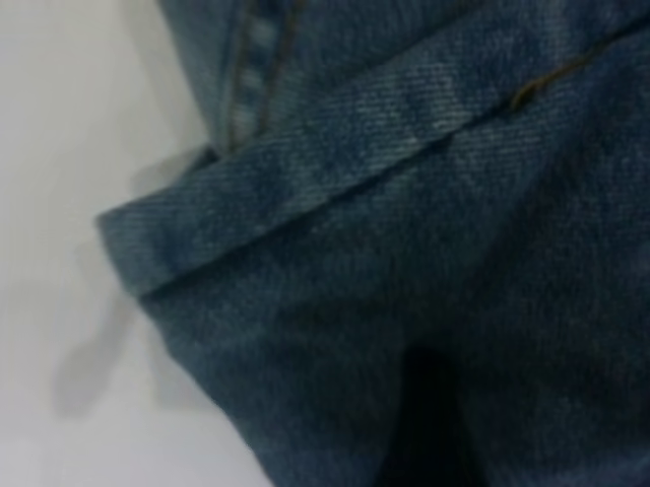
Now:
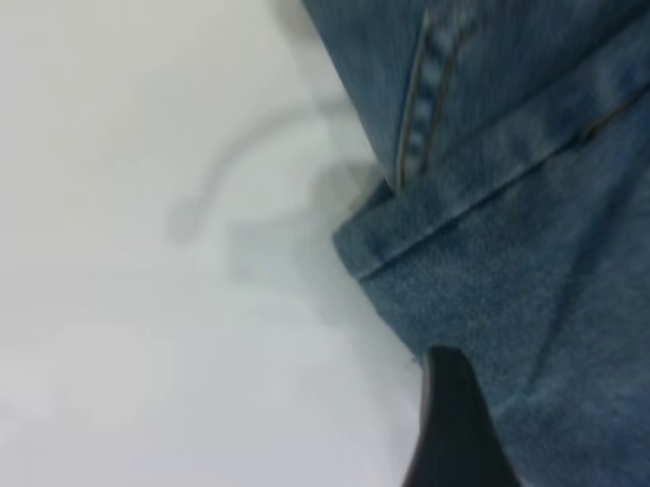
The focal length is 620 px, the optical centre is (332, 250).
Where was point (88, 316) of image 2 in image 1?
out of view
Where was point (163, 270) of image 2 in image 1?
out of view
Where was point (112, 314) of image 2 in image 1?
out of view
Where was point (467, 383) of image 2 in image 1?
on the gripper
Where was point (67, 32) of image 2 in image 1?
out of view
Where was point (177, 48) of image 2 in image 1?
out of view
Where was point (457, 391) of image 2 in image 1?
on the gripper
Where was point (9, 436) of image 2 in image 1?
out of view
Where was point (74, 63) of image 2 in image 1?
out of view
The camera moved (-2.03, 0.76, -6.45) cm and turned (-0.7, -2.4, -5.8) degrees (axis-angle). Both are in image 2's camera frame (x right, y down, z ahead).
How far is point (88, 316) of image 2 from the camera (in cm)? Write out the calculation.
Match in image 1: out of view, so can't triangulate
Depth ≈ 20.3 cm
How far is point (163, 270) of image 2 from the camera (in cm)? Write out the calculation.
Match in image 1: out of view, so can't triangulate
Depth ≈ 20.0 cm
